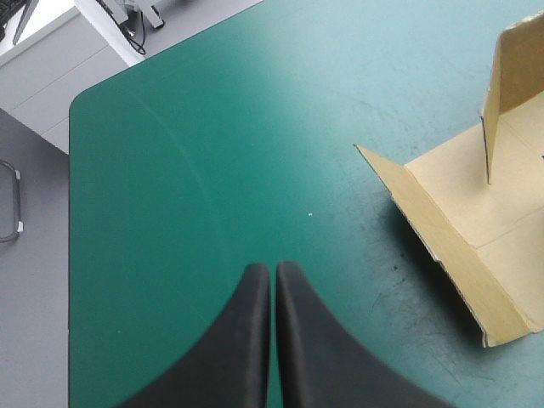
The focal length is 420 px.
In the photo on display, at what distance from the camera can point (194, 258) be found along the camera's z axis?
0.383m

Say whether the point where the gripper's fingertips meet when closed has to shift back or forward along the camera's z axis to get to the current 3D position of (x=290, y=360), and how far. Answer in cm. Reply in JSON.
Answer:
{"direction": "back", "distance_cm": 4.6}

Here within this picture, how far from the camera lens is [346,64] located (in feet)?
1.409

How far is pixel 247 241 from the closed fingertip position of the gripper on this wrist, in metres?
0.255

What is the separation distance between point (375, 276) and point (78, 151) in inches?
14.10

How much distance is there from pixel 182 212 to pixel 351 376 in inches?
14.06

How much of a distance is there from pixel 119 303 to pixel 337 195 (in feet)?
0.726

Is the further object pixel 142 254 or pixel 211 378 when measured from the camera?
pixel 142 254

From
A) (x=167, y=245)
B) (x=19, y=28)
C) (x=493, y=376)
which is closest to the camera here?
(x=493, y=376)

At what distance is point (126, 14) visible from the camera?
145.2 cm

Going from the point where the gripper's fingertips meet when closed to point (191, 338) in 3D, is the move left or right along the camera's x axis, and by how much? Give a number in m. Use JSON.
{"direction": "left", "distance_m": 0.066}

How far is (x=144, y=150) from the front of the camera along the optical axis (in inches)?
18.04

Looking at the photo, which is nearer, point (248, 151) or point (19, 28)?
point (248, 151)

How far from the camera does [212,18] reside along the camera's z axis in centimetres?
139.7

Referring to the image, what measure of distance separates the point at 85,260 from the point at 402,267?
299 mm

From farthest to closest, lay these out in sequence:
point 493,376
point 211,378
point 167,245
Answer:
1. point 167,245
2. point 493,376
3. point 211,378

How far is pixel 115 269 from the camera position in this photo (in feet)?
1.328

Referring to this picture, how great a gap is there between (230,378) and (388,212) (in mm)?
303

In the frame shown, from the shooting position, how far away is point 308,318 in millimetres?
86

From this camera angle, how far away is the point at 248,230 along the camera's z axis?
378mm

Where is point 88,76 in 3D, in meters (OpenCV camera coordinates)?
(-0.454, -0.268, 1.071)

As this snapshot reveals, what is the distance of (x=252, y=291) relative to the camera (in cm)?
9.8

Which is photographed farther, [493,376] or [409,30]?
[409,30]

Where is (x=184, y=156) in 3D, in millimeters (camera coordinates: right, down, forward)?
(-88, -27, 437)

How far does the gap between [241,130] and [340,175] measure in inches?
4.67

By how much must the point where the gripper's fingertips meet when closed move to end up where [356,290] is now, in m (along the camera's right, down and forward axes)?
(0.067, 0.053, 0.210)

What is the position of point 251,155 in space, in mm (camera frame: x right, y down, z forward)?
(-17, -27, 415)
